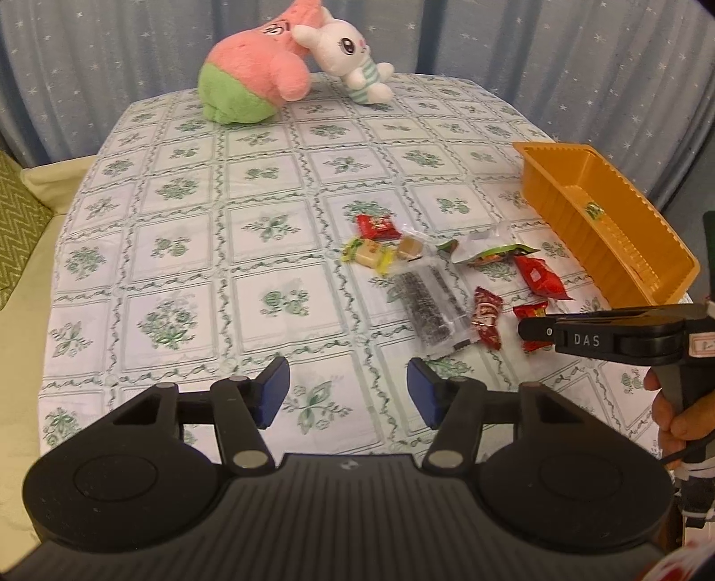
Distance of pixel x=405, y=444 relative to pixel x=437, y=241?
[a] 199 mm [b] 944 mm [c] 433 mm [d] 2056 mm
[a] 199 mm
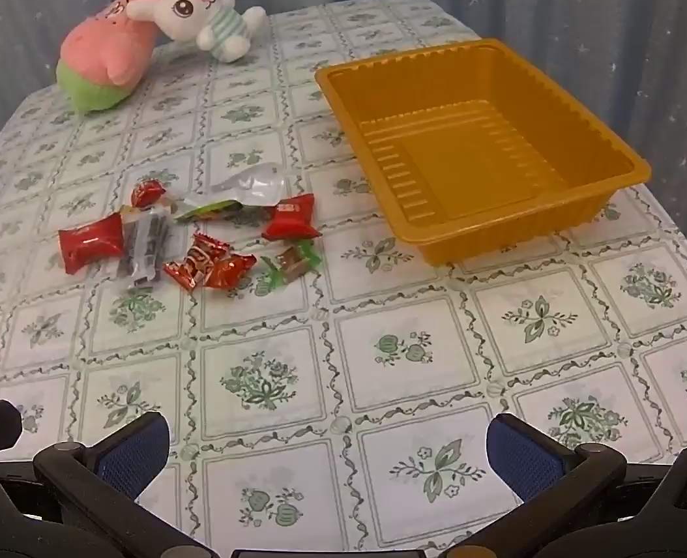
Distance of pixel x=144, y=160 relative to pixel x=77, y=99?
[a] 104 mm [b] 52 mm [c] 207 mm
[c] 207 mm
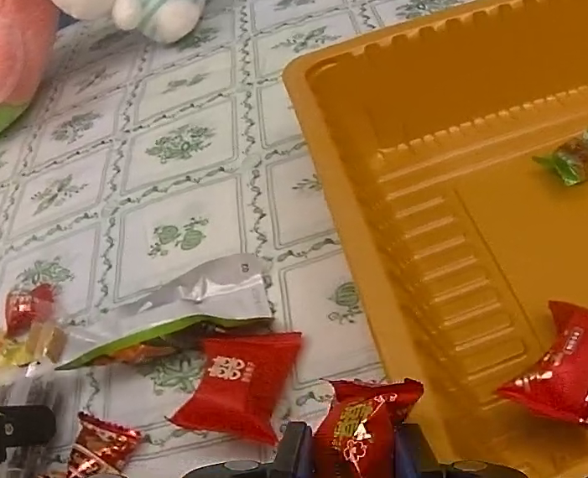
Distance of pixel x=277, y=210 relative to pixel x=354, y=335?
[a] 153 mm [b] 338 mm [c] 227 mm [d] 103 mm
[d] 103 mm
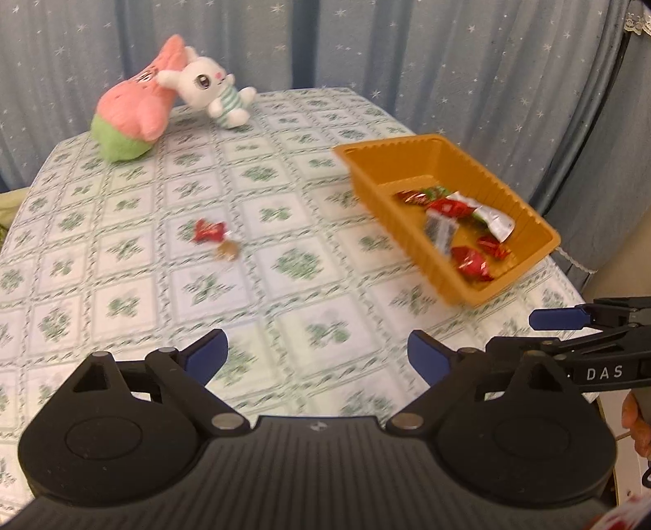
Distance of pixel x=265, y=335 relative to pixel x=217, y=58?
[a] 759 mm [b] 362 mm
[a] 759 mm
